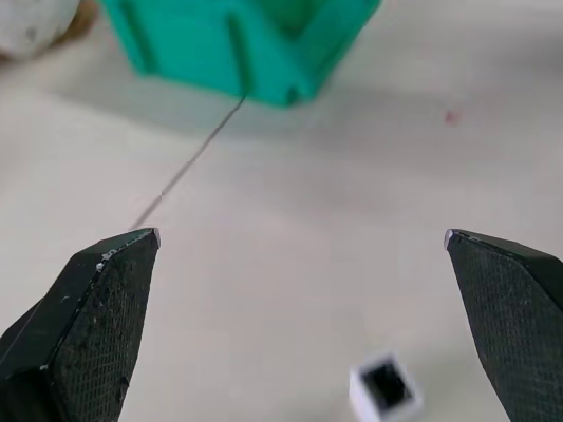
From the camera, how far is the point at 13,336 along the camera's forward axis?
0.194 feet

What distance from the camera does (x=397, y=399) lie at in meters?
0.138

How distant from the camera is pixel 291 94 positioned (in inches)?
10.99

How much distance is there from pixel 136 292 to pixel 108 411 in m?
0.023

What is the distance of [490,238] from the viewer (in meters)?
0.094

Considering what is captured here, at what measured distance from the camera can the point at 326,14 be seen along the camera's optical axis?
0.267 m

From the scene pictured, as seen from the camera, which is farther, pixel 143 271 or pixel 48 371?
pixel 143 271

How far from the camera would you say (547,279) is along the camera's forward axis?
0.236 ft

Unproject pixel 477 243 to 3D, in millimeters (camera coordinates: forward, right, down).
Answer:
(92, 42, 7)

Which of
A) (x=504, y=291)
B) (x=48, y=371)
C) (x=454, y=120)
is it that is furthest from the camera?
(x=454, y=120)

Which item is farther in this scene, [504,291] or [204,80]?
[204,80]

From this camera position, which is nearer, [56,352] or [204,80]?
[56,352]

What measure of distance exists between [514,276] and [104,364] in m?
0.074

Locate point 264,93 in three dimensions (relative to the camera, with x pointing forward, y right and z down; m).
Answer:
(0.283, -0.012, -0.080)

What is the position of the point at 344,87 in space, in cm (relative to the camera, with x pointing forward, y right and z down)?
(29.1, 4.4, -8.6)

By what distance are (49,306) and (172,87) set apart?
28.3 centimetres

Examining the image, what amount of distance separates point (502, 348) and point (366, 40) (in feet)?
0.949

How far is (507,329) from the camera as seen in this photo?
0.256ft

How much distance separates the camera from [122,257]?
0.254 ft

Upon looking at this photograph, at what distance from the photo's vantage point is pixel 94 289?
0.065 m

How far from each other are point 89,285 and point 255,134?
218 mm

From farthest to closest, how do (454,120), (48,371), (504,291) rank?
(454,120)
(504,291)
(48,371)

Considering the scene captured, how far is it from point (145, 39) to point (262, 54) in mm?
96
